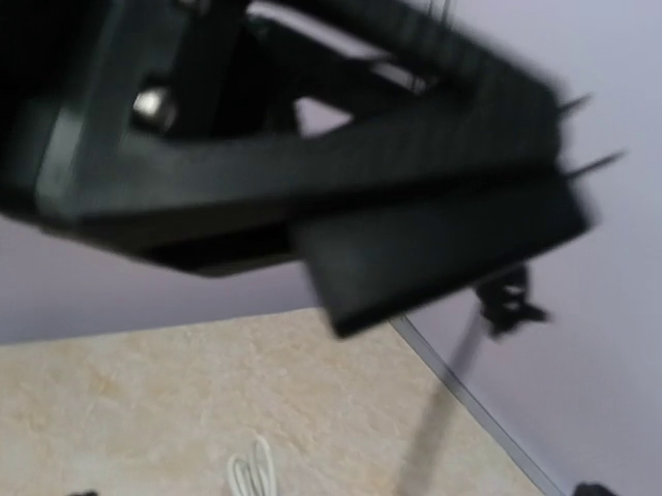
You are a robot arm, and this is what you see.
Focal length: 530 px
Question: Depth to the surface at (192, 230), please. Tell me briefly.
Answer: Somewhere near 7.8 cm.

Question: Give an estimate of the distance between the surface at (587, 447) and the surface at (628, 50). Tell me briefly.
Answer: Approximately 40.7 cm.

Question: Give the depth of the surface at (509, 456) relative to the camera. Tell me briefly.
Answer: 55.9 cm, roughly.

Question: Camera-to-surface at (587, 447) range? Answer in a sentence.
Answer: The camera is 50.9 cm from the surface at (587, 447).

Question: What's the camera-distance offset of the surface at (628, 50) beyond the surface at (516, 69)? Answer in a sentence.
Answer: The gap is 36.2 cm.

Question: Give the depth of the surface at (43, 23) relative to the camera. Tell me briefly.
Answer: Close to 6.7 cm.

